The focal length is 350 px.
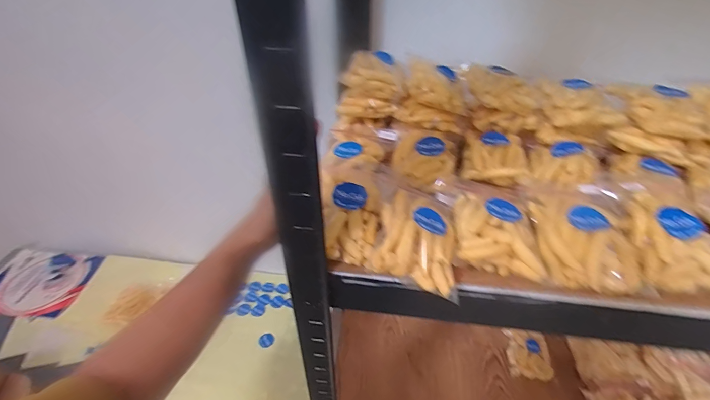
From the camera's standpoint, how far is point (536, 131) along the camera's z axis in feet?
1.187

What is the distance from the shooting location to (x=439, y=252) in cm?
25.3

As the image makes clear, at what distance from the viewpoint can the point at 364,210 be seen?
27.8 cm

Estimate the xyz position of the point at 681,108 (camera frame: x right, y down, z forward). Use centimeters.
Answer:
(29.7, -8.3, 31.5)

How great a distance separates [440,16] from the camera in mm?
446

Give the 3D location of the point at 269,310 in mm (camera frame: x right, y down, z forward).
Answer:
(-169, 218, 687)

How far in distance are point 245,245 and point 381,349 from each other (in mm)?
422

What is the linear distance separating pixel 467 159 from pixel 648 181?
0.154m

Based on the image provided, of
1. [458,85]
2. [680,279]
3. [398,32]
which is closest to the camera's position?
[680,279]

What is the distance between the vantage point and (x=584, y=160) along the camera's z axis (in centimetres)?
33.1

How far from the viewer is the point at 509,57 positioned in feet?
1.608

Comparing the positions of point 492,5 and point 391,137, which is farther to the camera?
point 492,5

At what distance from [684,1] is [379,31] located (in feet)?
1.278

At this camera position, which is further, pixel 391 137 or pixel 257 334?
pixel 257 334

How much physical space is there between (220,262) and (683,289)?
0.384 metres

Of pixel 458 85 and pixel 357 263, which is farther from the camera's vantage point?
pixel 458 85

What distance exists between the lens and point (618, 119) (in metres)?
0.328

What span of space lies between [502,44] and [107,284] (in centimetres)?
82.2

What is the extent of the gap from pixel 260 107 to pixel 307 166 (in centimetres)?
4.4

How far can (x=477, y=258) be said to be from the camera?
25.1 centimetres

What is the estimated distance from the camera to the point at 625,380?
55.1 centimetres

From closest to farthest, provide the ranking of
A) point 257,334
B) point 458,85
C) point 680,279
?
point 680,279 < point 458,85 < point 257,334

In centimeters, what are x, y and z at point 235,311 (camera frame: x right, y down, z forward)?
(-23.6, 21.9, 68.5)
